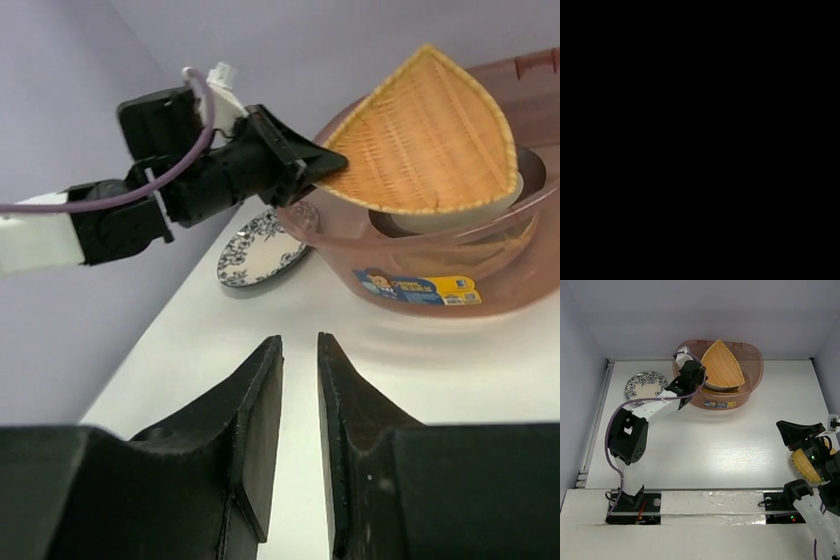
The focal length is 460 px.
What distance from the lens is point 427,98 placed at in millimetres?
520

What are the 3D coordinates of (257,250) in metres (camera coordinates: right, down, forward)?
(-0.041, -0.056, 0.877)

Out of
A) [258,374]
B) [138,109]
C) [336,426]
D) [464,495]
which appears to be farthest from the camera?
[138,109]

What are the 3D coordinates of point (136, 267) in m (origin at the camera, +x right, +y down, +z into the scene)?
(-0.289, -0.025, 0.961)

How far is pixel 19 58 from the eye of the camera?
2.613 ft

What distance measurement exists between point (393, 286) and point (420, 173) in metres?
0.129

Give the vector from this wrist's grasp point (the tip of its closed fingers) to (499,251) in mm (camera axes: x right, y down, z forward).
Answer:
(201, -47, 270)

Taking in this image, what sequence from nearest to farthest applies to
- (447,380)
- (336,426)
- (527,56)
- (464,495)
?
(464,495) → (336,426) → (447,380) → (527,56)

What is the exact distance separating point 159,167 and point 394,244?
0.225m

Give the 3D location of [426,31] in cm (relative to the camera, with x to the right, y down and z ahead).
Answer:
(20.8, -35.5, 64.0)

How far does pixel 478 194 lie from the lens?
1.511ft

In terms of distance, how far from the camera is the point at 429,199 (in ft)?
1.590

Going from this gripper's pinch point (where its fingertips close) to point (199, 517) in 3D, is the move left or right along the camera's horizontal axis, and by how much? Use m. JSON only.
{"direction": "left", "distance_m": 0.017}

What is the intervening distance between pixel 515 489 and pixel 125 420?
78.4 centimetres

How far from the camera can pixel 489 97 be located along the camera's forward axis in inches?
18.83

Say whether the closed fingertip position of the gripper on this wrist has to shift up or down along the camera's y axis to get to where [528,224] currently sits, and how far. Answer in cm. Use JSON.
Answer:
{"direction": "up", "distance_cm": 7.0}

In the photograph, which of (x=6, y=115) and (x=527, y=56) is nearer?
(x=527, y=56)

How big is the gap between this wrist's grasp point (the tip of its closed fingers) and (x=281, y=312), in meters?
0.567

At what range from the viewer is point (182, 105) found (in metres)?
0.397

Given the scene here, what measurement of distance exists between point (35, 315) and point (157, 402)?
0.285 meters

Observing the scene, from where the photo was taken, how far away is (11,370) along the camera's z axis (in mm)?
802

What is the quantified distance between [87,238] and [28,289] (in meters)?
0.486

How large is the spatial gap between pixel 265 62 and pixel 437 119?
43.5cm

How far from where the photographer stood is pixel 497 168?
17.74 inches

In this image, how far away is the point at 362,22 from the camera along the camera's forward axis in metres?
0.681

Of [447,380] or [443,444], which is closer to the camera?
[443,444]

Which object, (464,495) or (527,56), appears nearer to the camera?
(464,495)
